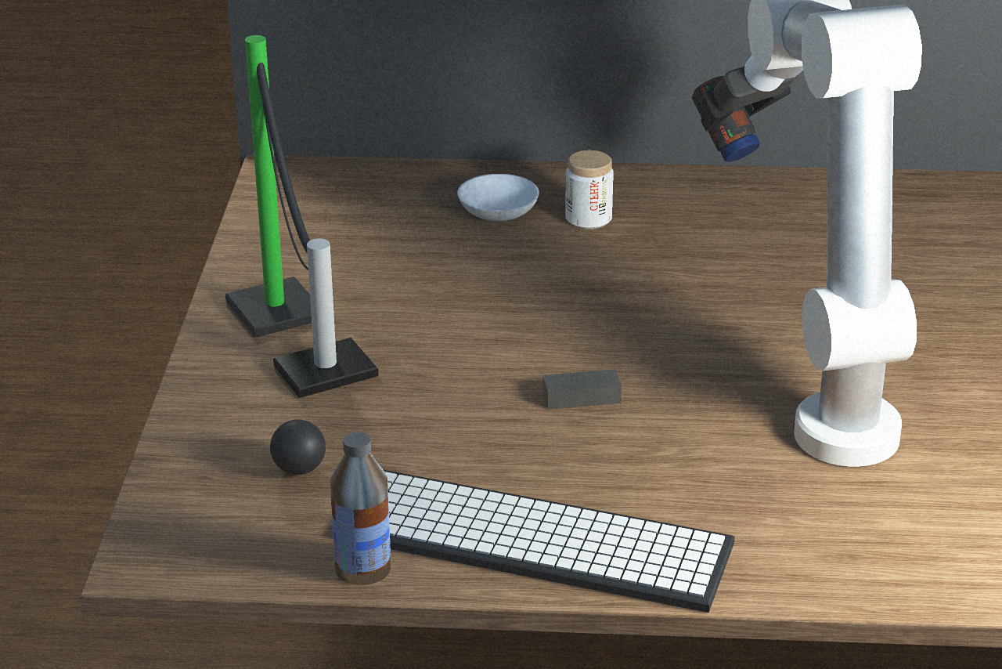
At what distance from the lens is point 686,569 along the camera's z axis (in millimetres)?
2213

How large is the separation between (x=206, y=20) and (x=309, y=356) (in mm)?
2995

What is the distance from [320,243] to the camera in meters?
2.50

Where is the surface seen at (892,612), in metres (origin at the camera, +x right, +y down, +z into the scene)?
(0.428, 0.304, 2.175)

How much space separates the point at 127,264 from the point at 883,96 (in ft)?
7.75

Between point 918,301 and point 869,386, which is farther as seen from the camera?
point 918,301

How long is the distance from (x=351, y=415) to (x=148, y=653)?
2.866 feet

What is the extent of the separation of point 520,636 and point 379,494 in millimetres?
1107

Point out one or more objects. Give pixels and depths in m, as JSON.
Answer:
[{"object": "block", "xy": [582, 388], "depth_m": 2.510}, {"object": "bowl", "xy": [498, 196], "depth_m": 2.999}]

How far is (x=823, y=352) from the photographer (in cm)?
234.9

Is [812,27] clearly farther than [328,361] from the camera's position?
No

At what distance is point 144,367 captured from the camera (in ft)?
12.83

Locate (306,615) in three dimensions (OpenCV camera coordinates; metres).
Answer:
(-0.216, 0.311, 2.200)

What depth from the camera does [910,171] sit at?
10.100 feet

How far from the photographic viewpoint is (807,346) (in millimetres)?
2401

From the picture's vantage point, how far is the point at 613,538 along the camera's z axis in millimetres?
2261

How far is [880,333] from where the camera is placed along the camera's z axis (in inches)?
91.66

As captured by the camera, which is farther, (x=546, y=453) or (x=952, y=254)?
(x=952, y=254)
